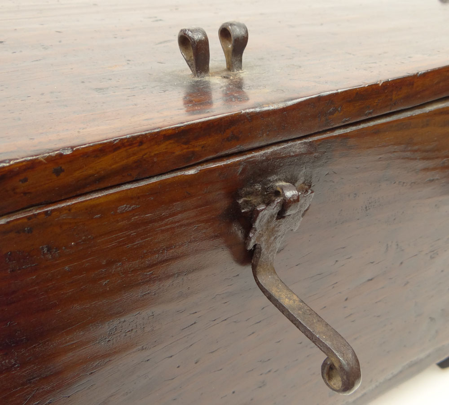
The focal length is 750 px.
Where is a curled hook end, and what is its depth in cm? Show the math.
Location: (341, 376)
Edges: (321, 370), (360, 382)
Span in pixels = √((360 - 321)² + (382 - 370)²) = 41 px
Real span ≈ 1.4 cm
Depth = focal length × real span / span in pixels = 750 × 1.4 / 41 = 25.6 cm
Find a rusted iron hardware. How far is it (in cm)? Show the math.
Location: (283, 295)
Edges: (261, 197), (342, 393)
Span in pixels = √((342 - 261)² + (393 - 197)²) = 212 px
Real span ≈ 7.4 cm
Depth = focal length × real span / span in pixels = 750 × 7.4 / 212 = 26.2 cm
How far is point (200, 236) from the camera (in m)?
0.260
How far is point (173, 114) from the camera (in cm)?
24.4
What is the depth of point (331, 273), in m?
0.315
